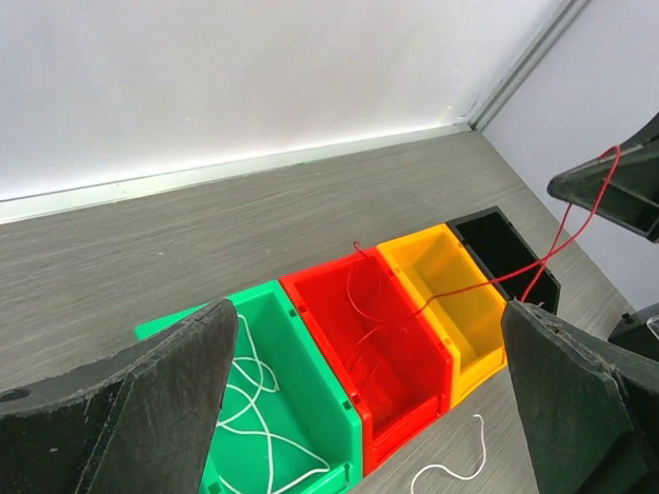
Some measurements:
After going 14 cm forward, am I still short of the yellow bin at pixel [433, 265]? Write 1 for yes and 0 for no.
1
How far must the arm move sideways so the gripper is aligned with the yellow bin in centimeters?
6.5 cm right
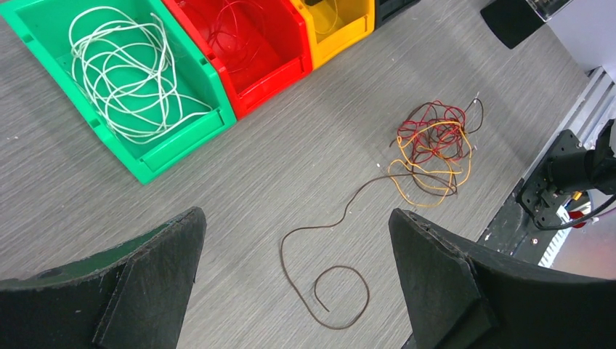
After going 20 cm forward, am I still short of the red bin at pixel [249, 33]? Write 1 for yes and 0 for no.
1
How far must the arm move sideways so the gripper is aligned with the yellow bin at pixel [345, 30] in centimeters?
5.3 cm right
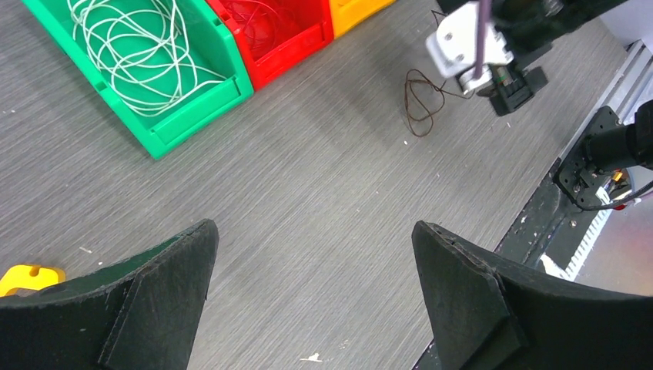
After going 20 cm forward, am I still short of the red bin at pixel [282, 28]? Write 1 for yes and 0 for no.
1
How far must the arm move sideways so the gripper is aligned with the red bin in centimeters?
5.0 cm left
